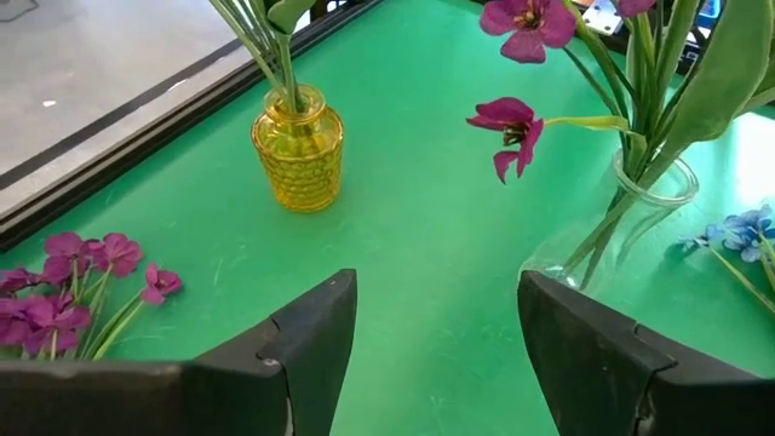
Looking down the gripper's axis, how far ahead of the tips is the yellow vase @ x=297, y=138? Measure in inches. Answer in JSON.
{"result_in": 8}

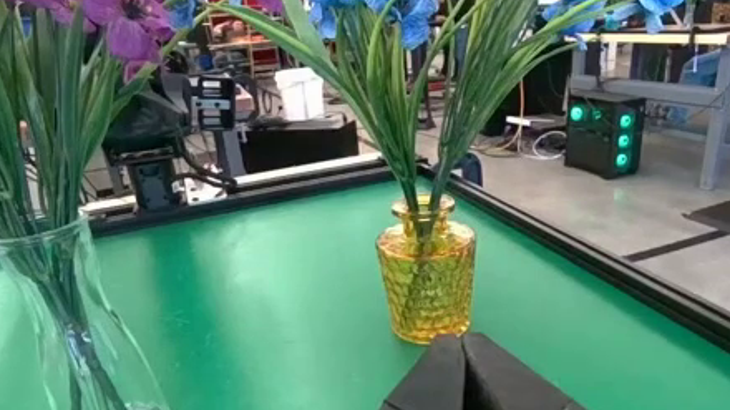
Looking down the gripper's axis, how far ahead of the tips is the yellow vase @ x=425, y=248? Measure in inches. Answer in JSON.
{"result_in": 10}

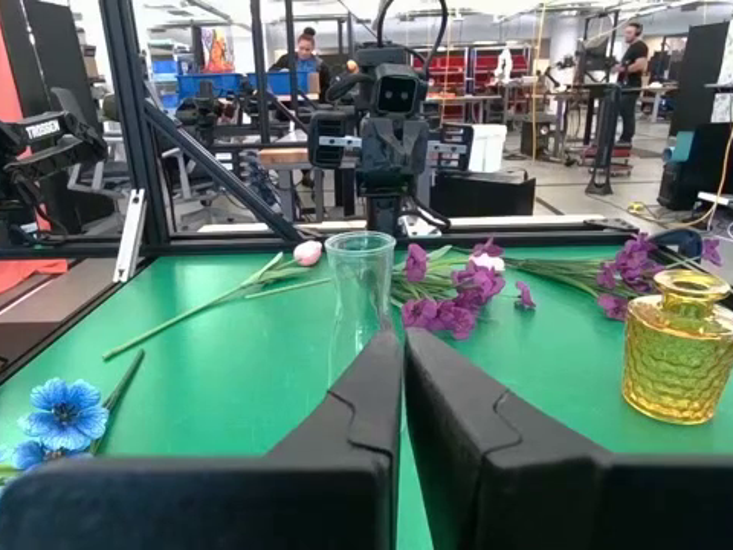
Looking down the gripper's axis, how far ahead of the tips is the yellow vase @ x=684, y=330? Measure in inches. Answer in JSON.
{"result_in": 8}

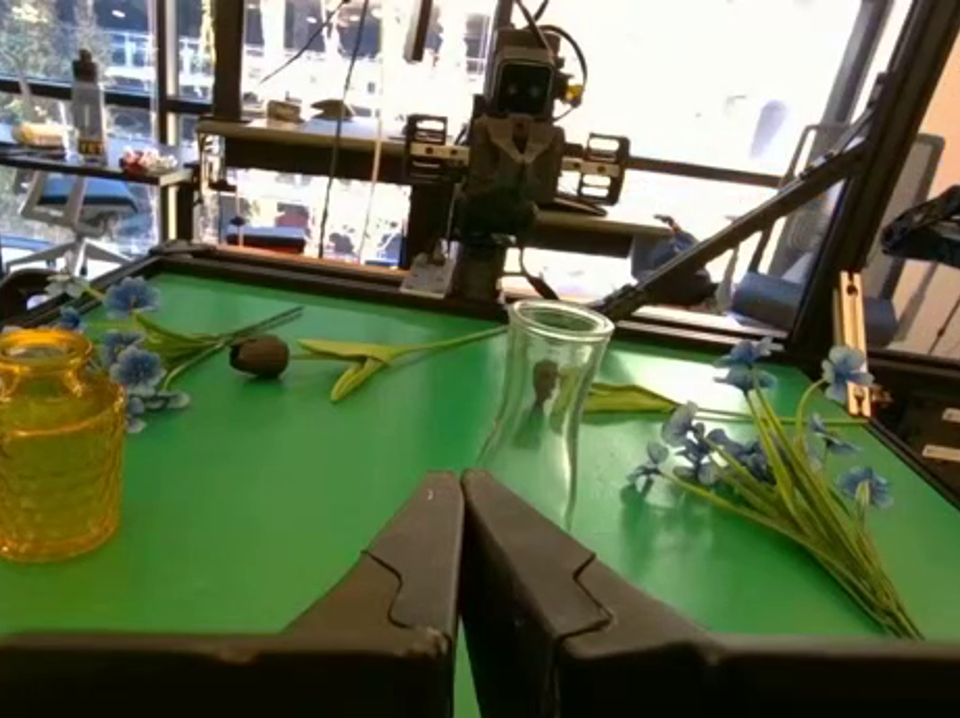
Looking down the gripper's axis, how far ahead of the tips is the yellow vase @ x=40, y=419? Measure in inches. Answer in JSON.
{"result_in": 7}

